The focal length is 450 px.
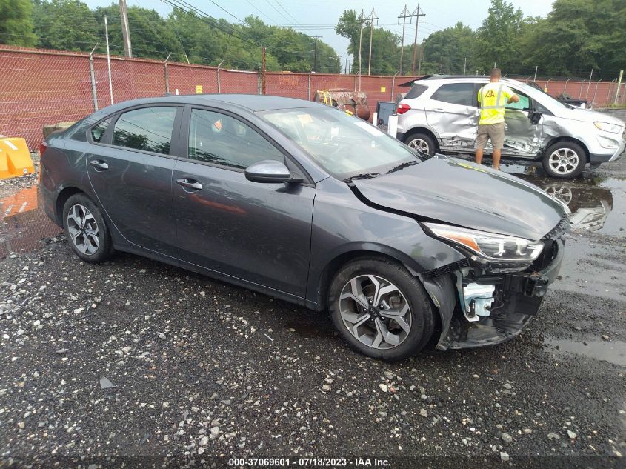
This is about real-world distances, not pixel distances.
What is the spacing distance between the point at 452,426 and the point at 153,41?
73.8 meters

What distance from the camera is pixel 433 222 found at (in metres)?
2.72

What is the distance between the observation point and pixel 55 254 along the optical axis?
4.67 meters

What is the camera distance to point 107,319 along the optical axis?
3.49 meters

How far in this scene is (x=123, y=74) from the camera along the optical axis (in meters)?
13.4

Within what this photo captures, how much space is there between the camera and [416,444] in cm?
232

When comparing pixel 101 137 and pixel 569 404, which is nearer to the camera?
pixel 569 404

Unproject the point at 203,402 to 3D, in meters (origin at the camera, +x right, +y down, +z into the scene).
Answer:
(-0.64, 0.98, 2.60)

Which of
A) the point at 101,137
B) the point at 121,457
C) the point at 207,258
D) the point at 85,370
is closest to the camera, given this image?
the point at 121,457

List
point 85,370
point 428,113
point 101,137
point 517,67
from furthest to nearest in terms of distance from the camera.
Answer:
point 517,67, point 428,113, point 101,137, point 85,370

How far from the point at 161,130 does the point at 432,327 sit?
269cm

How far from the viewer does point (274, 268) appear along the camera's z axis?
10.5 ft

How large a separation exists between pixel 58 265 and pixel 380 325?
331 centimetres

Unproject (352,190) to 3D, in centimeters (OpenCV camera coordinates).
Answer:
(26, -29, 297)

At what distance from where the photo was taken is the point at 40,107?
1107 cm

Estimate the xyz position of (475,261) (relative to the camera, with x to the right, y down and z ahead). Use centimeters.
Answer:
(95, 15, 261)

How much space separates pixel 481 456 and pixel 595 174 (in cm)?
874

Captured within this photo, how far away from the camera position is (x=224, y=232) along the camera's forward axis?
11.0ft

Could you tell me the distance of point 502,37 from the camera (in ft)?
251

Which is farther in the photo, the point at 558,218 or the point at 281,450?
the point at 558,218

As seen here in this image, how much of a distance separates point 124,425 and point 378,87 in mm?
29111

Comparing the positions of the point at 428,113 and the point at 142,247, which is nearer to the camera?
the point at 142,247

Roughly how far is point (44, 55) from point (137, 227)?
971 centimetres
